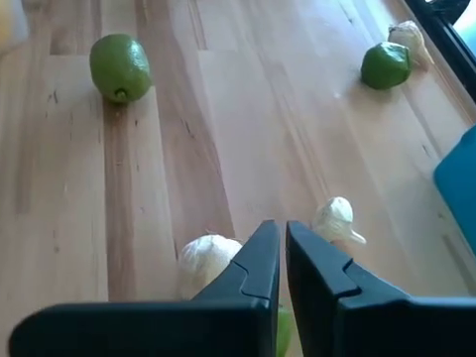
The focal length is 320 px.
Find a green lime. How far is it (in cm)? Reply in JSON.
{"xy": [119, 64], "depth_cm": 24.4}
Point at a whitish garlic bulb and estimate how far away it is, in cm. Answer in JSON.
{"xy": [205, 257], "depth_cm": 18.5}
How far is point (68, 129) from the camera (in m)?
0.250
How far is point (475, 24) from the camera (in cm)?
226.0
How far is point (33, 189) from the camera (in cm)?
22.2
